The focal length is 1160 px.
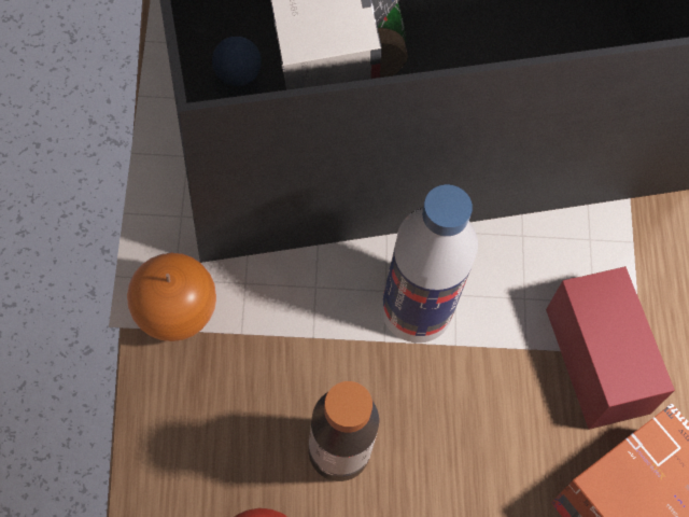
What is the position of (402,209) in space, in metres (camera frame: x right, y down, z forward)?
(0.043, -0.037, 0.872)

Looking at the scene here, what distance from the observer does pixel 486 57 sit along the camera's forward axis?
980 mm

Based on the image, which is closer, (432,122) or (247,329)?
(432,122)

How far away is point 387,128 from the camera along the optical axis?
2.482 feet

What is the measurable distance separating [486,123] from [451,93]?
0.054 m

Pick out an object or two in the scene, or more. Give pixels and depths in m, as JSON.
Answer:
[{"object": "block", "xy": [608, 348], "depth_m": 0.819}, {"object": "bottle", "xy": [342, 431], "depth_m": 0.737}]

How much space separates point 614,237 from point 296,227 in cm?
25.5

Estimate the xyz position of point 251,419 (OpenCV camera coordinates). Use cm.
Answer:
(-6.8, 11.7, 84.2)

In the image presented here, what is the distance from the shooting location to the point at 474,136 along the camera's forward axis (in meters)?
0.789

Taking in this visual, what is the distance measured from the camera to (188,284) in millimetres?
821

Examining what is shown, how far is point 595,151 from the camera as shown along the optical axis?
2.773ft

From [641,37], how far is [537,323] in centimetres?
27.6

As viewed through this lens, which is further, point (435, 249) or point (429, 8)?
point (429, 8)

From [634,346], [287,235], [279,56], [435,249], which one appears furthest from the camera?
[279,56]

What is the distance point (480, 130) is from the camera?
0.784m

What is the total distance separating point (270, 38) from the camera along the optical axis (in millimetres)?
976

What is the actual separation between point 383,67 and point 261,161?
213 mm

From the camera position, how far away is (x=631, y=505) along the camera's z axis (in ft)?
2.503
